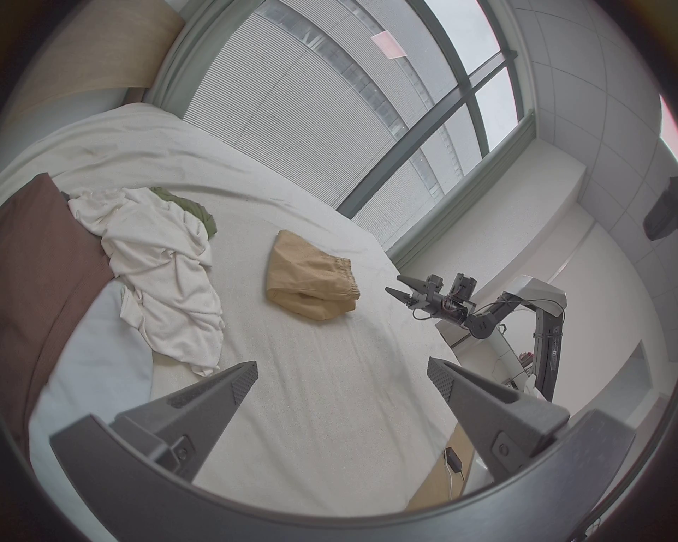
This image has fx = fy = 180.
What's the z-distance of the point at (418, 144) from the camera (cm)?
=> 117.6
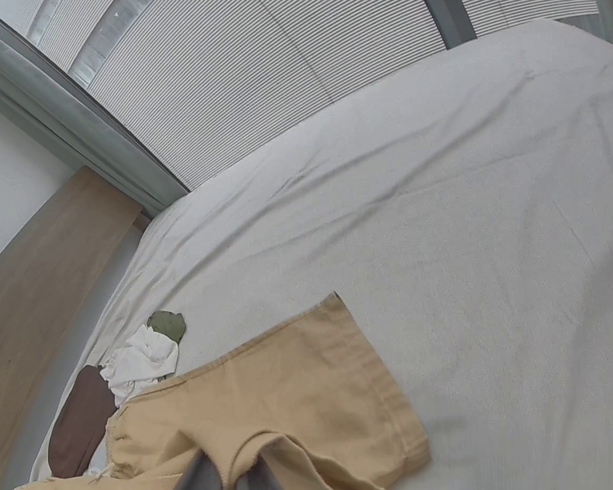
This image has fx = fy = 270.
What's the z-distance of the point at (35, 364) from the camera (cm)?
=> 57.4
